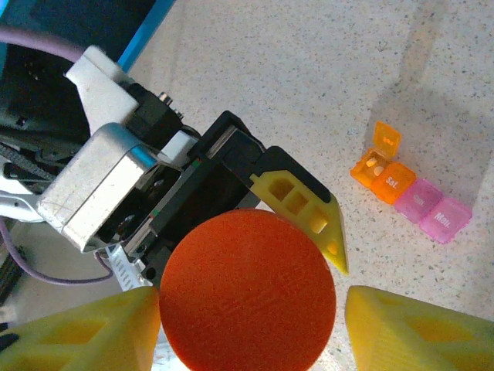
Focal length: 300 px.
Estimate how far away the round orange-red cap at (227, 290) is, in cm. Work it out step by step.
Real size ≈ 4.7 cm
Edge pixels: (160, 290), (334, 290)
Size in pixels = 334 - 160 = 174 px
Depth = focal length × real size / size in pixels = 300 × 4.7 / 174 = 8.1 cm
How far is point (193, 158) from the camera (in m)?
0.165
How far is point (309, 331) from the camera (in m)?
0.079
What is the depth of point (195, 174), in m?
0.159
